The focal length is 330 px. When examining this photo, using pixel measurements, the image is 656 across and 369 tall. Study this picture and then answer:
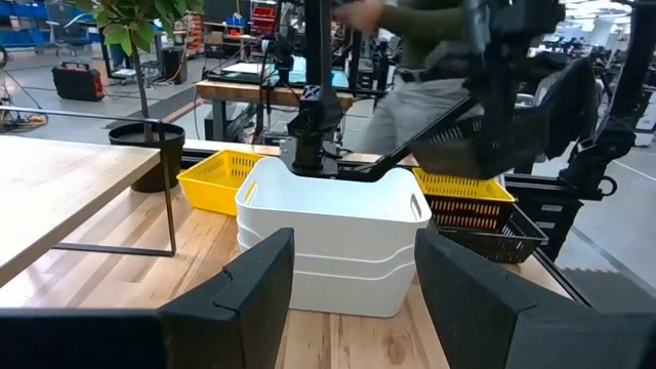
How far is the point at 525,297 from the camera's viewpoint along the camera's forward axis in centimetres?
6.4

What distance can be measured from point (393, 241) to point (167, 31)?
1.404ft

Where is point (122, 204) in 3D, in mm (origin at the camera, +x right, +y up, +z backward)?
(-343, -28, -544)

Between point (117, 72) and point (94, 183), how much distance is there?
555.4cm

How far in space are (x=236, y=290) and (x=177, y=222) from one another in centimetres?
49.8

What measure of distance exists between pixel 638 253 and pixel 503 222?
8.274 feet

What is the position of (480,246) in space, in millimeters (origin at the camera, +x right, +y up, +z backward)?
(212, -84, -468)

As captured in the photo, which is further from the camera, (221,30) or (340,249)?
(221,30)

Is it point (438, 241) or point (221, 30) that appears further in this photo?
point (221, 30)

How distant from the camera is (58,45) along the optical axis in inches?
172.93

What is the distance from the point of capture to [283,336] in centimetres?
34.0

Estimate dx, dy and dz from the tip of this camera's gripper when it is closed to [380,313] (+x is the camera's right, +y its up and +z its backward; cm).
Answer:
(4.5, -11.9, -25.5)

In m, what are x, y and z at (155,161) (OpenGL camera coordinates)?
(-0.195, 0.029, -0.369)

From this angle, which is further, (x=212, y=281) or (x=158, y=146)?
(x=158, y=146)

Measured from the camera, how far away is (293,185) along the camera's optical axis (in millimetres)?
447

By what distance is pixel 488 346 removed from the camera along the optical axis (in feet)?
0.223

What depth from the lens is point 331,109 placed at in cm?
63.7

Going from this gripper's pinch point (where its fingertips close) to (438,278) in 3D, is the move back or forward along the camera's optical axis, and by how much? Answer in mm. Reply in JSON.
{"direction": "back", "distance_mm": 20}

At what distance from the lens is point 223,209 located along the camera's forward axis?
53.5 centimetres

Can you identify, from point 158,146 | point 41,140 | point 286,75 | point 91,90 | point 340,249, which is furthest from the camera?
point 91,90

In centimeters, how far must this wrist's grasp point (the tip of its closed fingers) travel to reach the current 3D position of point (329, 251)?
22.7

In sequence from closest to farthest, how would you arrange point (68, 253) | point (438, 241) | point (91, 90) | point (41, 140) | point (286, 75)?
point (438, 241) < point (41, 140) < point (68, 253) < point (286, 75) < point (91, 90)

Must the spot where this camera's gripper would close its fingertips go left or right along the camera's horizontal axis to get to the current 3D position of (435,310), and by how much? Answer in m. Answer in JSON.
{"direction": "right", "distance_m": 0.019}

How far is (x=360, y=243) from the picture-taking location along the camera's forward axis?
324 mm

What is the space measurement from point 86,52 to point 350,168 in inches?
218.20

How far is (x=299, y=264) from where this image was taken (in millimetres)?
343

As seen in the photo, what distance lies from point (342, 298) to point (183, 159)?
20.05 inches
